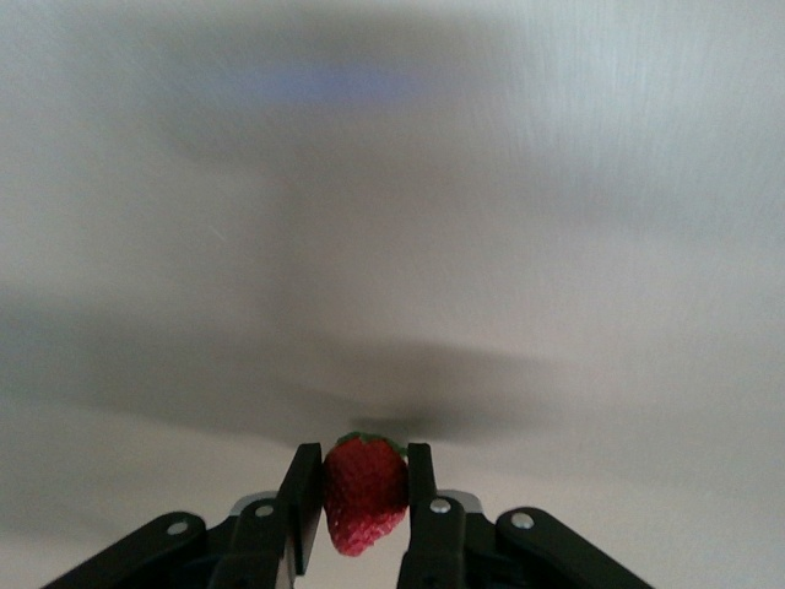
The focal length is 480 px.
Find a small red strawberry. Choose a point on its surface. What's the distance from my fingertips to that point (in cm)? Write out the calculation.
Where the fingertips would meet: pixel (364, 469), depth ≈ 16.4 cm
Small red strawberry: pixel (366, 471), depth ≈ 14.0 cm
Forward = object depth − fingertip depth = 14.0 − 16.4 = -2.4 cm
Right of the fingertips ≈ 0.2 cm
Down from the fingertips ≈ -0.8 cm
Total distance = √(forward² + right² + down²) = √((-2.4)² + 0.2² + (-0.8)²) = 2.5 cm
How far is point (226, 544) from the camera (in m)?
0.110
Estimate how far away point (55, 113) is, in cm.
13.2
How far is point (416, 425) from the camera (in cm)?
16.9
